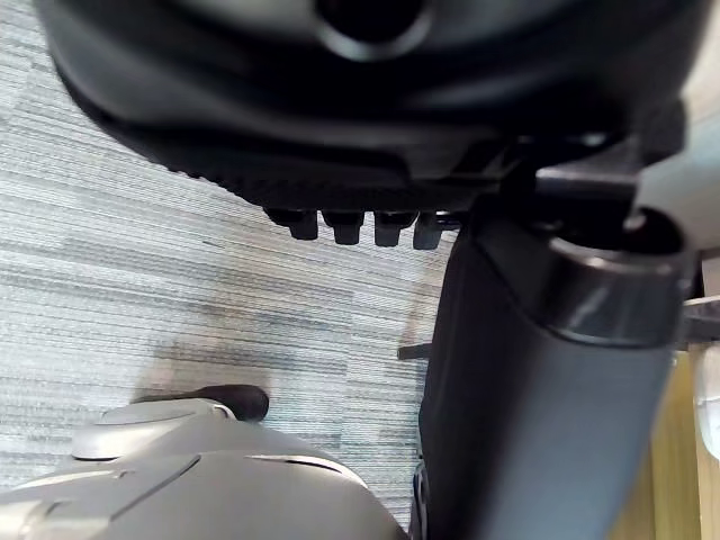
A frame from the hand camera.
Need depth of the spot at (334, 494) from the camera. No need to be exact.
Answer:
10 cm
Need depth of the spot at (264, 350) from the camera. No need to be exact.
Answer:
52 cm
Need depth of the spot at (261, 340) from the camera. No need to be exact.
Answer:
52 cm
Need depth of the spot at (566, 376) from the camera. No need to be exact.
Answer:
4 cm
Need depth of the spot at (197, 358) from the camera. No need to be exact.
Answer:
49 cm
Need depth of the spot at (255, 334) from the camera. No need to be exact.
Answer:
52 cm
